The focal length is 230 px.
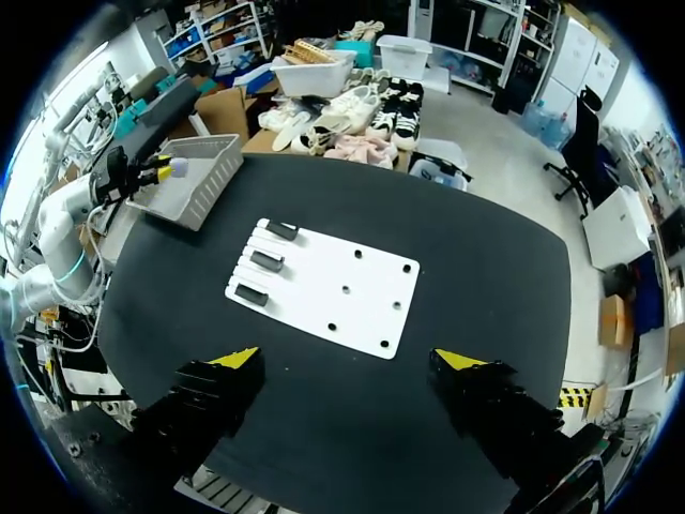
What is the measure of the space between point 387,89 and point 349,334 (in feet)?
3.760

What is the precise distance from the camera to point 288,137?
2.634ft

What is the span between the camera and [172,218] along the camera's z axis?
340 mm

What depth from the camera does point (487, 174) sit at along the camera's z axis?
1360 mm

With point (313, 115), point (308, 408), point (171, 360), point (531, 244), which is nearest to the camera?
point (308, 408)

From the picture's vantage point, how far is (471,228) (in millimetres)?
377

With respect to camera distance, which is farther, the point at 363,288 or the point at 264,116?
the point at 264,116

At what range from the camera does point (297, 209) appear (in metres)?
0.412

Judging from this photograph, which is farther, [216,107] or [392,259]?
[216,107]

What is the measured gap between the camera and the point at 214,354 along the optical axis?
1.070ft

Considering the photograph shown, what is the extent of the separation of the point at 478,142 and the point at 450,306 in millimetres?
1901

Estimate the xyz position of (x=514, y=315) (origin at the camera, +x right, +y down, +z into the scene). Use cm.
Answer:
(29.6, 8.3, 31.5)

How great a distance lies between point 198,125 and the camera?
3.293ft

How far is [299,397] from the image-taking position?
0.300 meters

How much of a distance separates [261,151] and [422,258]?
829mm

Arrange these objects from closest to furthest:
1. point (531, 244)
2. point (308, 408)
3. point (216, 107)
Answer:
point (308, 408)
point (531, 244)
point (216, 107)

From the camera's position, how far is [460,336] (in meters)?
0.314

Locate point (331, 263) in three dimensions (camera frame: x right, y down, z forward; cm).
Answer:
(-2.6, -0.8, 36.0)

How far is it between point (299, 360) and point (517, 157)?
2275mm

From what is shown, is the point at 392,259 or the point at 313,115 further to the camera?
the point at 313,115

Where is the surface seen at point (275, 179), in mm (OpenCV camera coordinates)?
(-155, -194, 445)

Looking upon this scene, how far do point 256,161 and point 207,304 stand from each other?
0.352 metres

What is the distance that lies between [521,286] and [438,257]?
183mm
